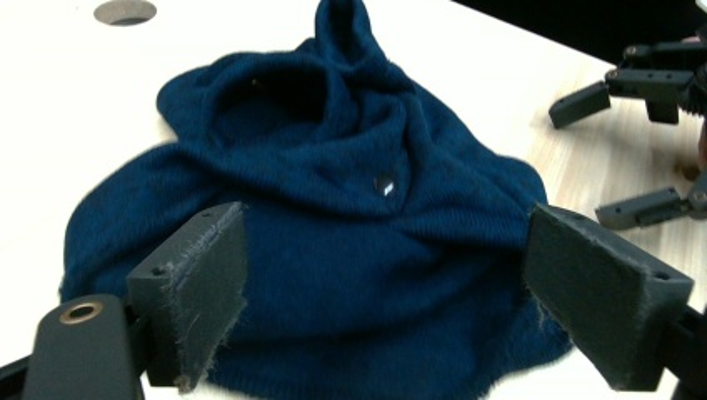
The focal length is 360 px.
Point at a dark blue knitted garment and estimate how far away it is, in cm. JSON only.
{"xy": [350, 225], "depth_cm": 14.9}
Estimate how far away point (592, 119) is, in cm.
30.7
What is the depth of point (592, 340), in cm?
7.3
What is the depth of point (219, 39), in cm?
30.7
